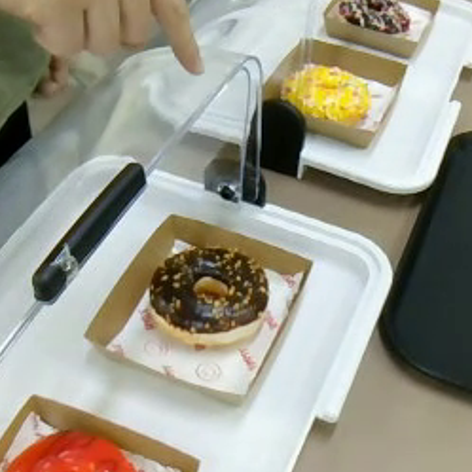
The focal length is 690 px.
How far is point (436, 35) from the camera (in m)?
0.884
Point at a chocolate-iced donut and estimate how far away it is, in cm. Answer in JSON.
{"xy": [209, 294], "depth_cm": 52.3}
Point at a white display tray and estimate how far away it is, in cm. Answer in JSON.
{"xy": [247, 444], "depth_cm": 47.7}
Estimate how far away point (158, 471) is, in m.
0.444
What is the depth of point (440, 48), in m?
0.859
